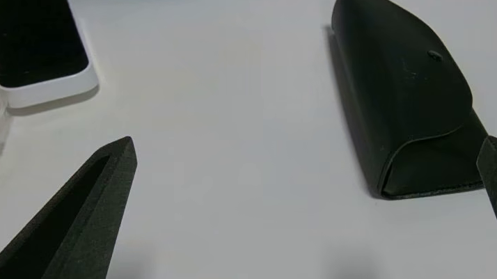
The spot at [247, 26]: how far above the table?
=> 0.000 m
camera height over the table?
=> 0.183 m
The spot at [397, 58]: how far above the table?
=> 0.041 m
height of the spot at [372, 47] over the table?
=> 0.039 m
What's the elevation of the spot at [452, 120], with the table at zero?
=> 0.039 m
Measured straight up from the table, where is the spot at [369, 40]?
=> 0.039 m
